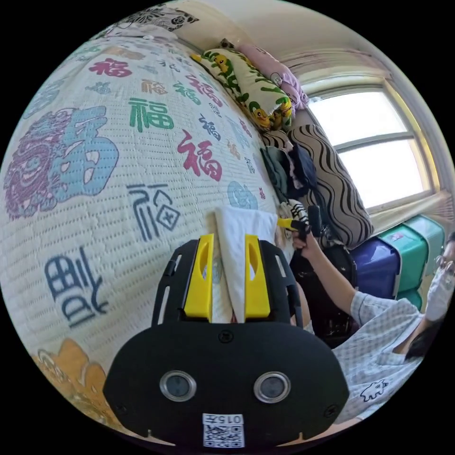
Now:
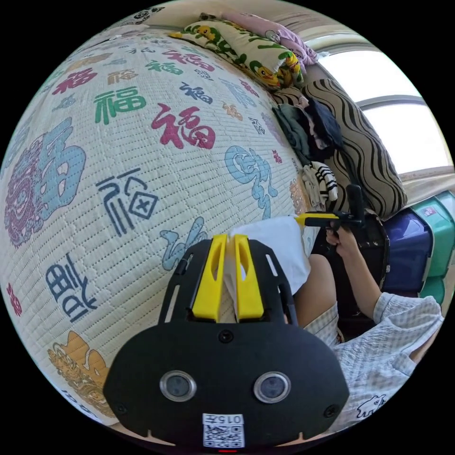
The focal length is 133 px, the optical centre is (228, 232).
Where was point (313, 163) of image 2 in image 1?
[289, 200]
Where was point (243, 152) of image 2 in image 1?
[239, 187]
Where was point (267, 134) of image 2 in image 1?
[256, 173]
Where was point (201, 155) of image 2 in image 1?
[212, 185]
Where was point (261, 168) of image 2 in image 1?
[251, 202]
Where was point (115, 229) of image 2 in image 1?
[142, 233]
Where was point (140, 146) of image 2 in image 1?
[167, 165]
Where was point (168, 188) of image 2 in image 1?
[188, 207]
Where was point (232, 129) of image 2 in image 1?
[232, 166]
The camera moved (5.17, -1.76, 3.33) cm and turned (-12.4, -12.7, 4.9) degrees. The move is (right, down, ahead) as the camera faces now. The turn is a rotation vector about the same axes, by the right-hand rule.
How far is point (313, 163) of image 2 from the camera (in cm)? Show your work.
Same point in image 1: (289, 200)
Lens distortion: too large to triangulate
Estimated depth ~ 40.9 cm
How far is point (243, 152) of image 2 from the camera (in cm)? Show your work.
Same point in image 1: (239, 187)
Lens distortion: too large to triangulate
Estimated depth ~ 24.1 cm
